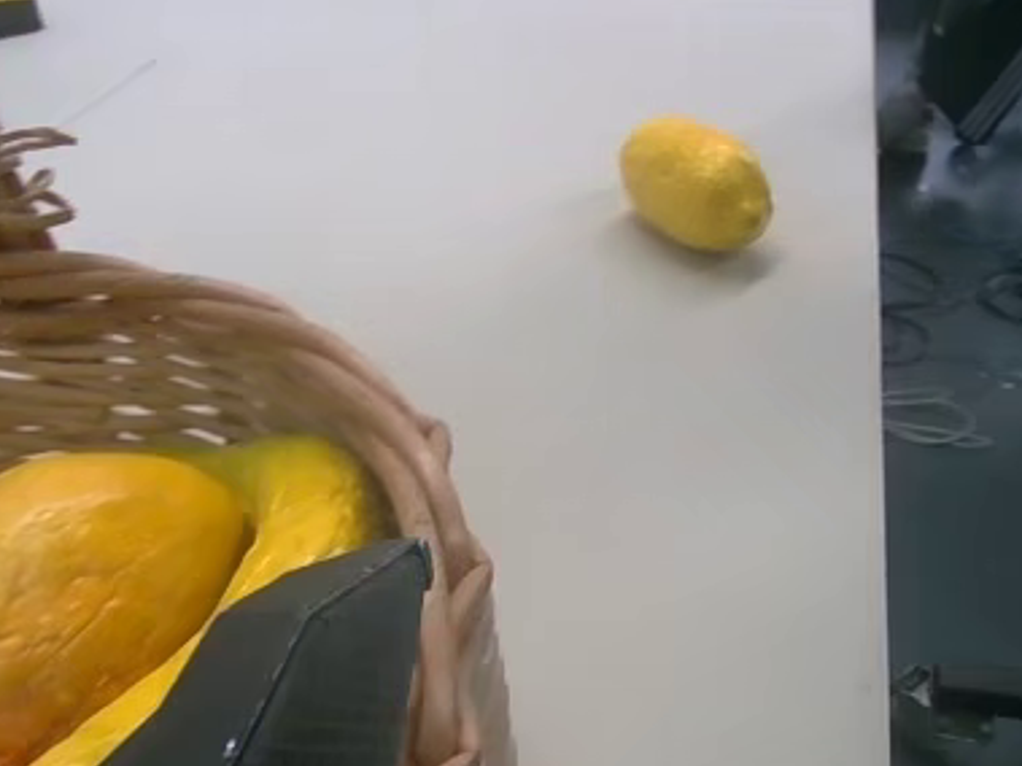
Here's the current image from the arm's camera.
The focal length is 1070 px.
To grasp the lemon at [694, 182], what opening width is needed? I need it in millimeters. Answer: ~45 mm
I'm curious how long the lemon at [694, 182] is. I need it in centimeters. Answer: ~6.6 cm
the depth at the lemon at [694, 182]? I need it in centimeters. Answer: ~40.4 cm
